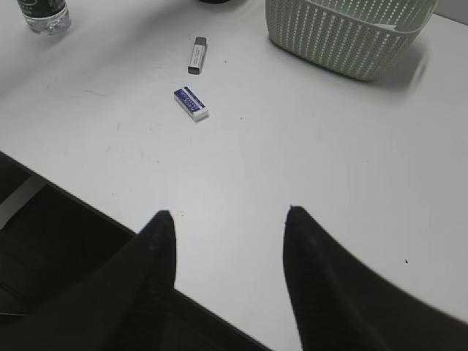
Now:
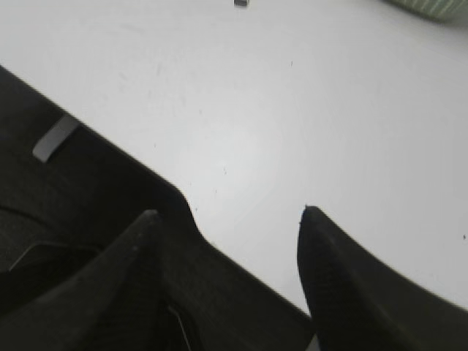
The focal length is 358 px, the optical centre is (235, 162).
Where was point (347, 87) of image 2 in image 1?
[291, 137]
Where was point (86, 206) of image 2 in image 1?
[44, 274]
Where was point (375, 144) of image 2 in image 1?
[318, 186]
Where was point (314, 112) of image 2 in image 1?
[264, 160]
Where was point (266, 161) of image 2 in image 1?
[221, 205]
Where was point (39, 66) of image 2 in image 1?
[4, 127]
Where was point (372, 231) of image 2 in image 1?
hidden
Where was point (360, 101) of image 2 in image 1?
[303, 149]
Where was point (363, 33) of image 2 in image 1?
[302, 92]
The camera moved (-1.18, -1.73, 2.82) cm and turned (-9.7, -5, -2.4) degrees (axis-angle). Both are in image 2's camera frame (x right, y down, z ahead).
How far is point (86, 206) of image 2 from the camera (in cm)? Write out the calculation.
Same point in image 1: (44, 274)
Lens distortion: small
Without the rotation = (44, 274) rotated by (9.7, 5, 2.4) degrees = (85, 200)
Parallax in y = 200 - 206 = -6 px, too small to triangulate
Depth by eye ≈ 112.6 cm
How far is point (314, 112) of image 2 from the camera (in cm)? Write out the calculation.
Same point in image 1: (264, 160)
Lens distortion: small
Without the rotation = (264, 160) rotated by (9.7, 5, 2.4) degrees = (298, 100)
Parallax in x = 298 - 314 = -16 px
Pixels from centre = 298 - 235 = 63 px
Depth = (focal length × move right - pixels from centre × move ahead) / parallax = (358 × (-1.18) - 63 × 2.82) / (-16) = (-422.44 - 177.66) / (-16) = -600.1 / (-16) = 37.5 cm
